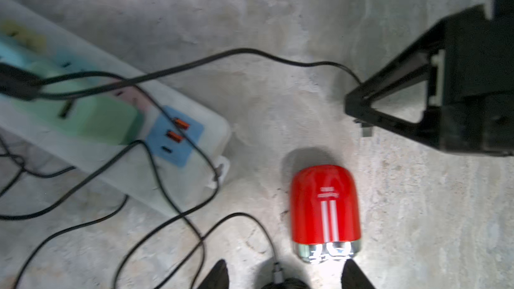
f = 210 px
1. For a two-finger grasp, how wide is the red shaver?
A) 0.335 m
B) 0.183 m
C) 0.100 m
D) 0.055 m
D
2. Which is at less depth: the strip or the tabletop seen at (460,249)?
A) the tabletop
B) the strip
B
